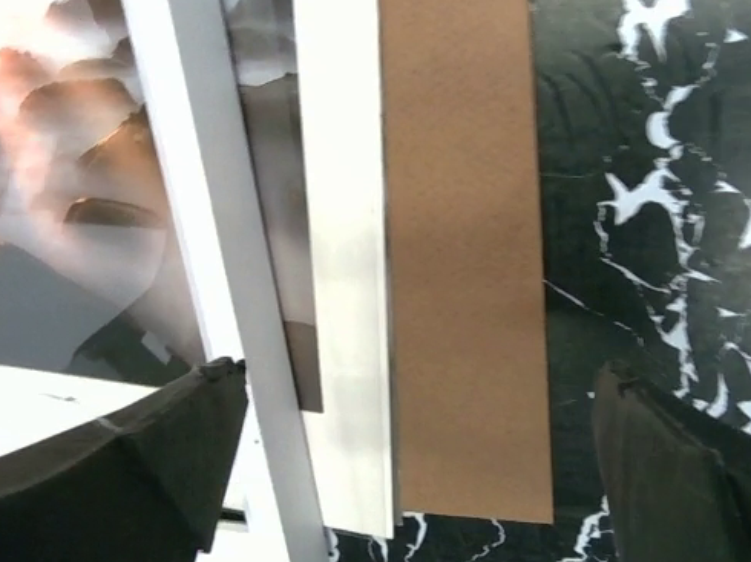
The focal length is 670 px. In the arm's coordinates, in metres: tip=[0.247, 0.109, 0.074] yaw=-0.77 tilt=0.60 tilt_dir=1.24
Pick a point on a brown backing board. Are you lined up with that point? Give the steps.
Brown backing board: at (469, 365)
Going straight down, the gripper lands at: (477, 288)
Gap right in the image ≈ -0.003 m
Gap up in the image ≈ -0.026 m
Image right, in the arm's axes = (cos(yaw), sin(yaw)) = (cos(-0.77), sin(-0.77)) = (0.718, -0.696)
Image up, in the arm's axes = (-sin(yaw), cos(yaw)) = (0.696, 0.718)
Move = gap right · image right + gap up · image up = -0.003 · (0.718, -0.696) + (-0.026) · (0.696, 0.718) = (-0.020, -0.017) m
Target = tip + move = (0.247, 0.109) + (-0.020, -0.017) = (0.227, 0.092) m
Distance to move = √((-0.020)² + (-0.017)²) = 0.026 m
Lined up (within 0.02 m)? 0.026 ≥ 0.02, so no
